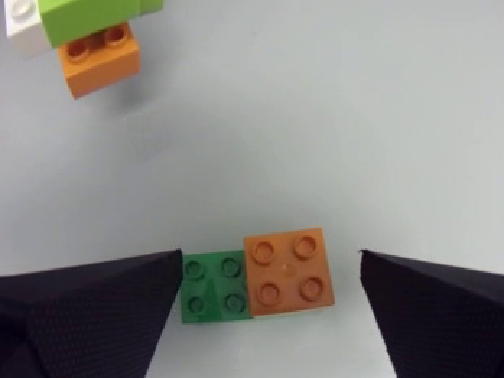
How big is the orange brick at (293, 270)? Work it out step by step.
Actual span ~ 3.1 cm
Edge pixels: (247, 276), (328, 266)
Apparent span = sqrt((328 - 247)**2 + (276 - 266)**2) = 82 px
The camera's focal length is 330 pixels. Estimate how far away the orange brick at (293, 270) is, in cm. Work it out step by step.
Distance from the camera = focal length * actual span / apparent span = 330 * 3.1 / 82 = 12.5 cm
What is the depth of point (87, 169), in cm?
18.5
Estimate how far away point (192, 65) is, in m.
0.225
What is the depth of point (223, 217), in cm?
17.1
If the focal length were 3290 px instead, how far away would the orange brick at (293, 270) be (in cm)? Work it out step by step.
Distance from the camera = focal length * actual span / apparent span = 3290 * 3.1 / 82 = 124.4 cm
